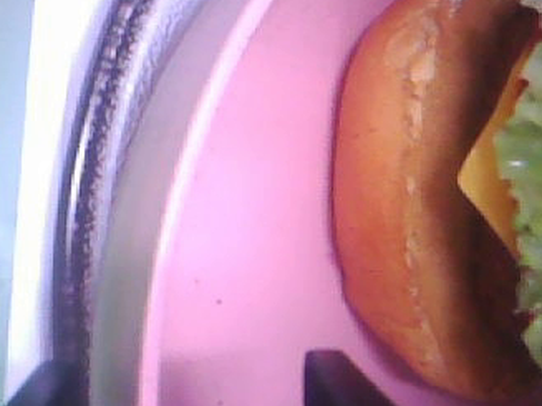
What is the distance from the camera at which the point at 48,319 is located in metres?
0.140

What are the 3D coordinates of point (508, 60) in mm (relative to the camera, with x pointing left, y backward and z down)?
(-54, -199, -33)

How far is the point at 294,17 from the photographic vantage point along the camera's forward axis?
7.37 inches

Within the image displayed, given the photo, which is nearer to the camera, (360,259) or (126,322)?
(126,322)

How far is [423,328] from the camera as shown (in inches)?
7.67

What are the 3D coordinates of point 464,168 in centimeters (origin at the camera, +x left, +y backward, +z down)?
(-3.8, -17.0, -0.7)

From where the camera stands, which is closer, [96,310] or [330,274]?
[96,310]

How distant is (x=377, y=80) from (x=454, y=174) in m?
0.027

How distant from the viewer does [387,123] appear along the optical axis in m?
0.188

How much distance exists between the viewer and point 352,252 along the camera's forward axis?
0.200 metres

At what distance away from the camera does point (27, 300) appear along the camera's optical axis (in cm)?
13.8

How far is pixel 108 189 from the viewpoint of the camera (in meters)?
0.139

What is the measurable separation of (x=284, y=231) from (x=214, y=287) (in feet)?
0.083

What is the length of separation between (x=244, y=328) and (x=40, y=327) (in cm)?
5.5

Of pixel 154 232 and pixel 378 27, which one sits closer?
pixel 154 232

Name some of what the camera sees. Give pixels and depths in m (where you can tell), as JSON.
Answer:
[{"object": "burger", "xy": [534, 161], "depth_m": 0.163}, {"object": "round glass tray", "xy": [103, 161]}, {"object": "smooth pink plate", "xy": [236, 244], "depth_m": 0.179}]

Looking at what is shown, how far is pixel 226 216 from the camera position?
0.579 feet

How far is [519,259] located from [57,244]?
0.090 meters
